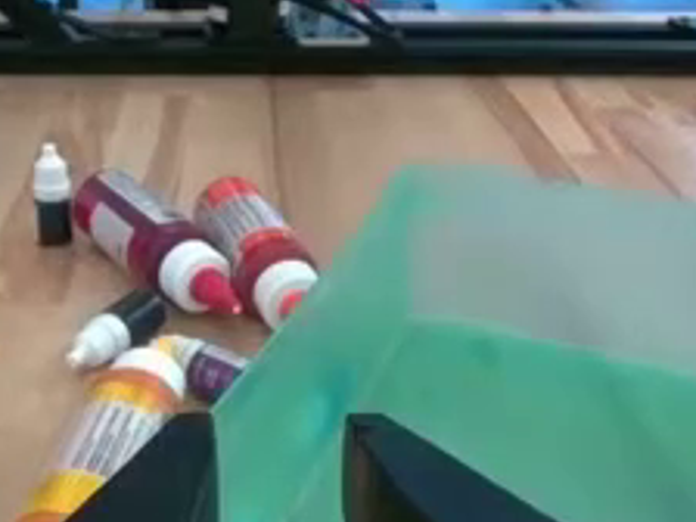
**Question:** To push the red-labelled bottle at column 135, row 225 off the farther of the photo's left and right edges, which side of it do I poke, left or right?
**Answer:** left

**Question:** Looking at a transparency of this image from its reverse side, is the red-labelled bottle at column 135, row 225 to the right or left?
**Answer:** right

